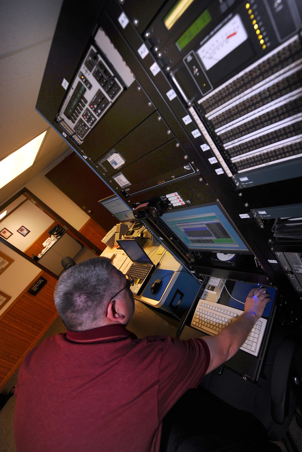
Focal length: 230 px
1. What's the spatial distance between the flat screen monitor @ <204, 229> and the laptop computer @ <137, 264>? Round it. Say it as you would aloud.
Eighty-two centimetres.
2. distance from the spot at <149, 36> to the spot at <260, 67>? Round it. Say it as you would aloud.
Twenty-eight centimetres.
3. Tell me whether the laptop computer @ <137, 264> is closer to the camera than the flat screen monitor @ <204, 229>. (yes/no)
No.
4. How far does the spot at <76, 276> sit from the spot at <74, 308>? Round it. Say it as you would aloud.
Eleven centimetres.
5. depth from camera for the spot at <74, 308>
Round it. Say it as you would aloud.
Seventy-six centimetres.
